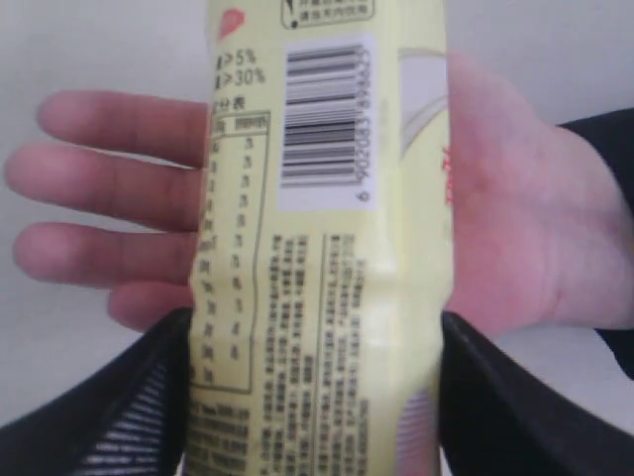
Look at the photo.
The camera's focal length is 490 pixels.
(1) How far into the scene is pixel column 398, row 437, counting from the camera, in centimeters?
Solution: 8.4 cm.
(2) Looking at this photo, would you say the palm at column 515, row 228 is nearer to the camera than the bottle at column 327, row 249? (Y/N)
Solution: N.
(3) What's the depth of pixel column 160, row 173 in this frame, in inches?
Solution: 5.3 in.
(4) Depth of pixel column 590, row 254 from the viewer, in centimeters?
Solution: 15.1 cm.
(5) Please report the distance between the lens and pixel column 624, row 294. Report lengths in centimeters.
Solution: 15.6 cm.
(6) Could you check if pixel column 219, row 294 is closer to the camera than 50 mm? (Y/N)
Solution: N.
